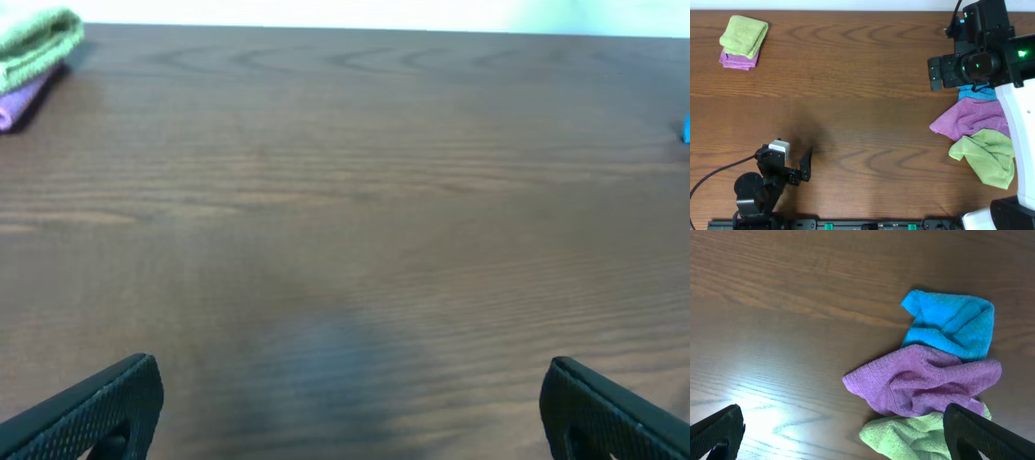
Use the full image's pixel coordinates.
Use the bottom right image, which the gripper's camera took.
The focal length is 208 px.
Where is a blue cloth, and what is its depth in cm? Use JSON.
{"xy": [954, 322], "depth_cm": 36.8}
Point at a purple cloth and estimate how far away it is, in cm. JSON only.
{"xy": [926, 380], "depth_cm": 33.7}
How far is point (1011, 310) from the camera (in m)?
0.394
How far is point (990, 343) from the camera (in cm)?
39.5
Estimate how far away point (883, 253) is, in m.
0.386
